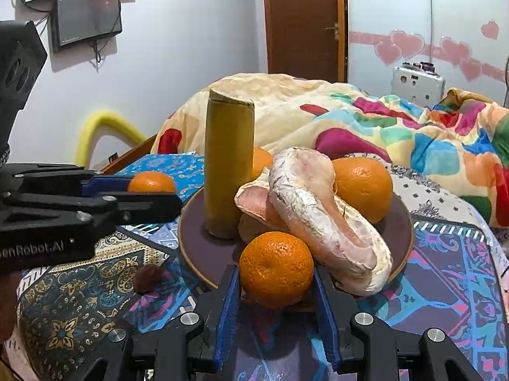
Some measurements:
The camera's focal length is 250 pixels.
**Question:** Give the depth of the cylinder at (229, 146) relative to the camera. I need it in cm. Reply in plain English.
**Answer:** Close to 16.3 centimetres.

**Question:** Length of the straight line joining the brown plate at (206, 254) and the cylinder at (229, 146) in cm? Reply in plain English.
**Answer:** It comes to 7.9 centimetres.

**Question:** Which is farther away in this picture, the brown plate or the orange at (277, 262)? Reply in plain English.
**Answer:** The brown plate, it's more distant.

**Question:** Is the cylinder at (229, 146)'s width bigger than 1 centimetre?
**Answer:** Yes

**Question:** The orange at (277, 262) less wide than 2 centimetres?
**Answer:** No

